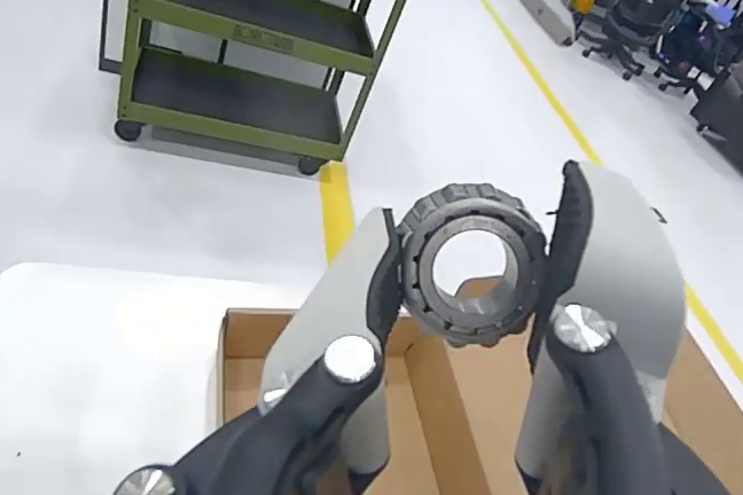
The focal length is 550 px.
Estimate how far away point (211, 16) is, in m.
1.349
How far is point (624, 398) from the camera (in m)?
0.076
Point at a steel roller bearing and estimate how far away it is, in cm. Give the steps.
Position in the image: (452, 210)
Opposite edges: (472, 185), (472, 344)
Size in the image = 344 - 185 = 159 px
Physical size: about 3.5 cm
Depth = focal length * physical size / size in the image = 550 * 3.5 / 159 = 12.1 cm
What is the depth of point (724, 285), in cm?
226.5
